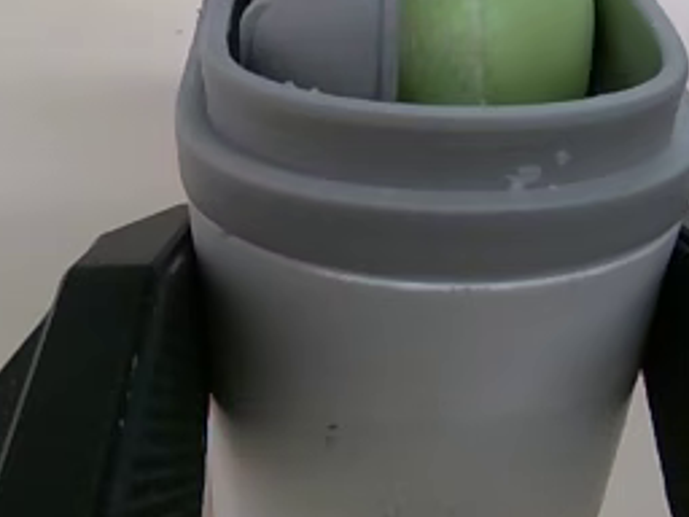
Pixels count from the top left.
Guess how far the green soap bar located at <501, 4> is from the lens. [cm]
8.3 centimeters
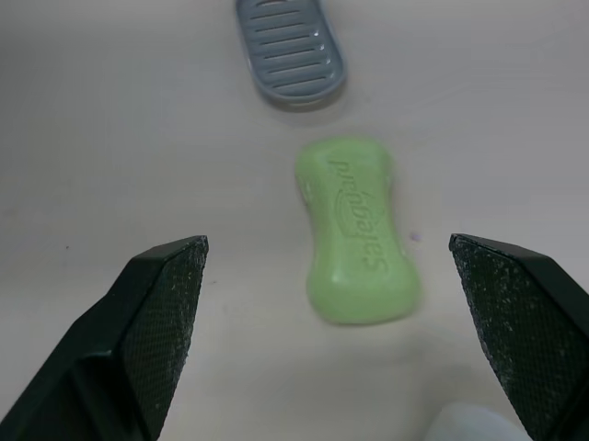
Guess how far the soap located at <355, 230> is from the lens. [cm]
16.2 centimeters
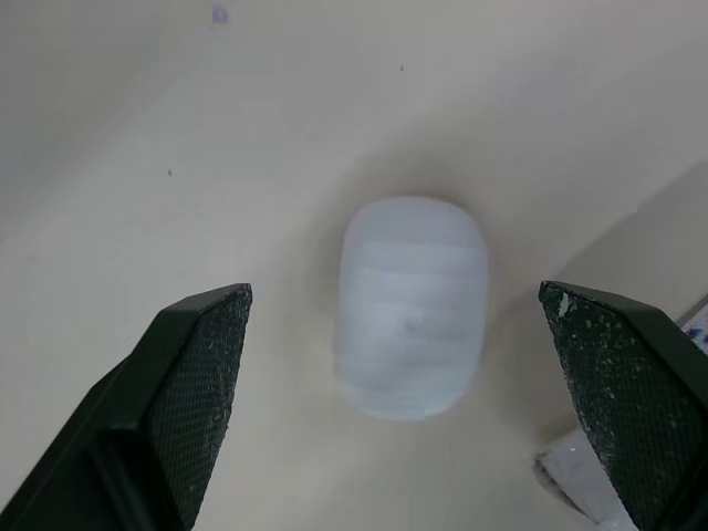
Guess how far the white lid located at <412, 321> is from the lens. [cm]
11.7 centimeters
